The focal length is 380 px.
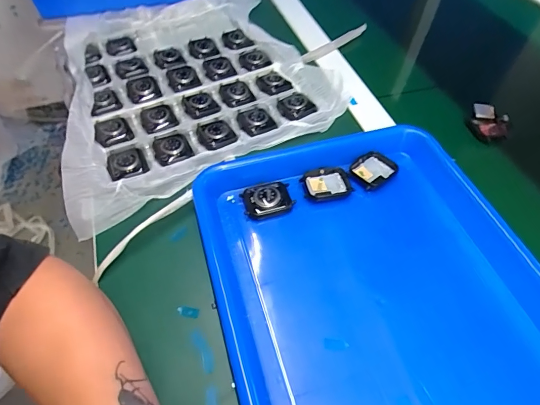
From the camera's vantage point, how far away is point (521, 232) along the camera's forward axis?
5.230 ft

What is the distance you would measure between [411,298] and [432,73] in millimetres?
1053

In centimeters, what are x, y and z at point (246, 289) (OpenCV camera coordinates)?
(-1.9, 7.3, 31.7)

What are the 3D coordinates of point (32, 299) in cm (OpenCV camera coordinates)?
(-15.8, 6.5, 25.2)

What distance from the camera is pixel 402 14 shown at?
892 millimetres

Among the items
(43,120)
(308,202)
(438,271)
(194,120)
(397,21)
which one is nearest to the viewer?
(438,271)

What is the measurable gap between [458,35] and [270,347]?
113.5 cm

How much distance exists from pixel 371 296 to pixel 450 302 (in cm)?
6.5

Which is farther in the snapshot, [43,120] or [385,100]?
[43,120]

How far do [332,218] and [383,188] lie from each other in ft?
0.204

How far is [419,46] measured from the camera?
96.3cm

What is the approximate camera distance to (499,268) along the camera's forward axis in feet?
1.076

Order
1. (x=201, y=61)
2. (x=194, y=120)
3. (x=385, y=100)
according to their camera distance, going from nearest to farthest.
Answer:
(x=194, y=120)
(x=201, y=61)
(x=385, y=100)

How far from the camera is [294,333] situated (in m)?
0.292

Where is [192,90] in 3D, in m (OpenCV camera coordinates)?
(-0.095, -0.136, 0.461)

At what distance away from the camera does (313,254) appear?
13.23 inches

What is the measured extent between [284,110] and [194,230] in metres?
0.177

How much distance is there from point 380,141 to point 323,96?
9.9 centimetres

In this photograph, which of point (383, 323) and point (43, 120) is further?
point (43, 120)

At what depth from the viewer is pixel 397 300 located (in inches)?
12.12

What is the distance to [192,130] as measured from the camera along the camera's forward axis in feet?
1.369

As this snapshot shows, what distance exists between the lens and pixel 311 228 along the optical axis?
1.154 ft

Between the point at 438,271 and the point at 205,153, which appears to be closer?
the point at 438,271
